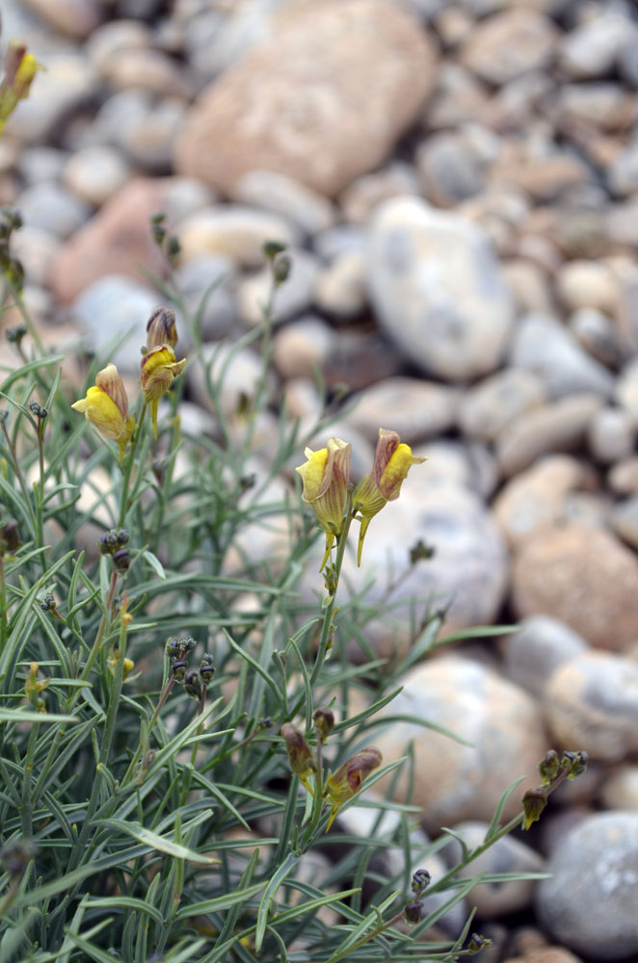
How wide does the speckled stone near (475, 723) measure? In cm, please.
Answer: 5.7 cm
If I drew a straight line from the flower cluster near (150, 380) to the yellow flower near (383, 480), how long would it be? In cm, please.
Answer: 5.3 cm
How long is the yellow flower near (383, 480) in reality? In cm, please.
Answer: 2.7 cm
